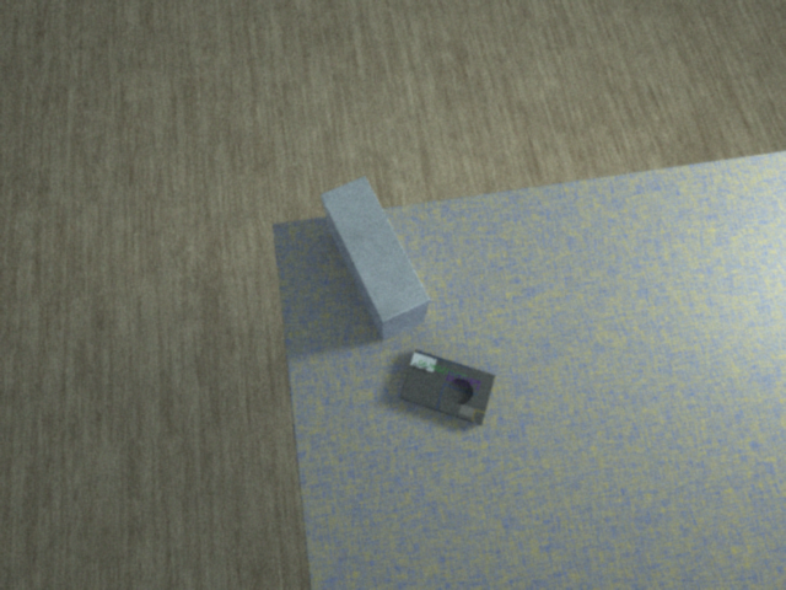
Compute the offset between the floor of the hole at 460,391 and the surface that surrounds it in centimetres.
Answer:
0.6 centimetres.
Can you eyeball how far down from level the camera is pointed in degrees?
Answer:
73°.
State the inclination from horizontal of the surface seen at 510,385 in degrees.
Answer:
0°.
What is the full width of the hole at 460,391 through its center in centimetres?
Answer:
2.9 centimetres.
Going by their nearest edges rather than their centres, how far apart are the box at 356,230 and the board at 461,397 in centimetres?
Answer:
2.6 centimetres.
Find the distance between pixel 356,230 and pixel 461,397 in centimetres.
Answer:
22.1 centimetres.
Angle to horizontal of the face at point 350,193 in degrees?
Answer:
0°.
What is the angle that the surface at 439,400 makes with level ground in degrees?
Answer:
0°.
